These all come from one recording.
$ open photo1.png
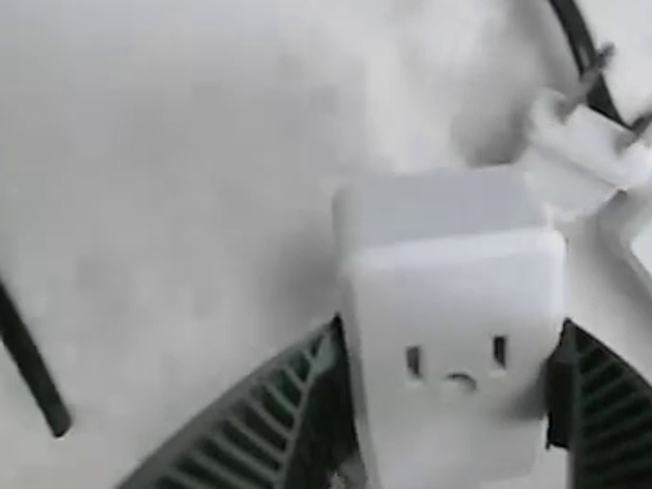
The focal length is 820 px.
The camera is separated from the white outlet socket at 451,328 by 4.5 inches.
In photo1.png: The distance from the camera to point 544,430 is 5.0 inches.
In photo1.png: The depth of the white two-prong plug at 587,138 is 5.1 inches.
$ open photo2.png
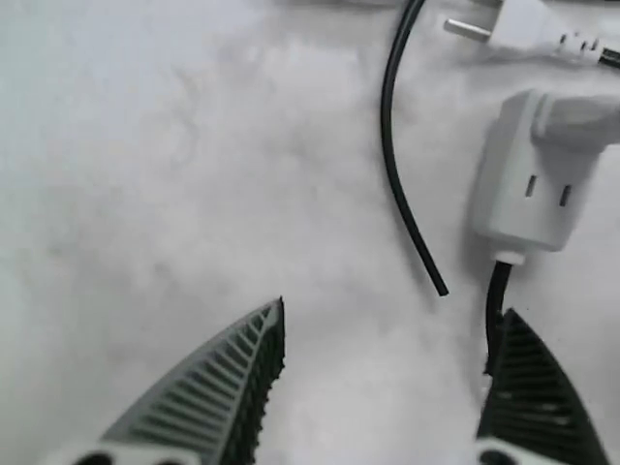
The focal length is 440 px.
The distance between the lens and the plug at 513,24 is 5.7 inches.
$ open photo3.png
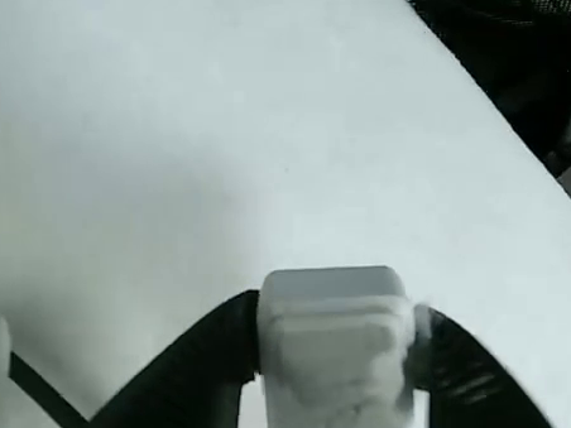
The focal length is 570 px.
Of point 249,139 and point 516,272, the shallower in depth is point 249,139.
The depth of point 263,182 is 8.5 inches.
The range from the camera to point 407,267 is 9.3 inches.
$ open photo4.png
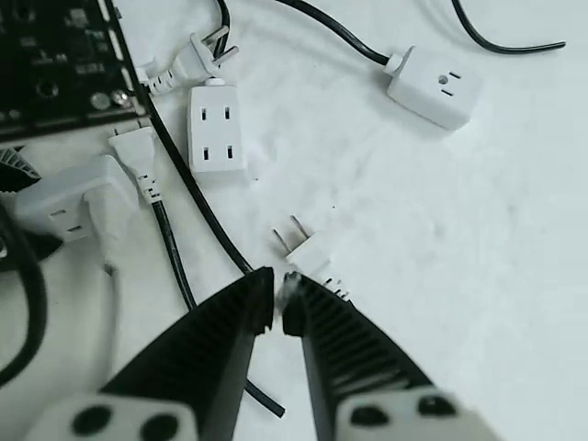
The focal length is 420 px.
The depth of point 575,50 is 10.5 inches.
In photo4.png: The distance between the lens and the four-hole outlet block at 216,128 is 8.4 inches.
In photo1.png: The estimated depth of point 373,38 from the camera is 5.3 inches.
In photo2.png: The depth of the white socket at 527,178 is 5.4 inches.
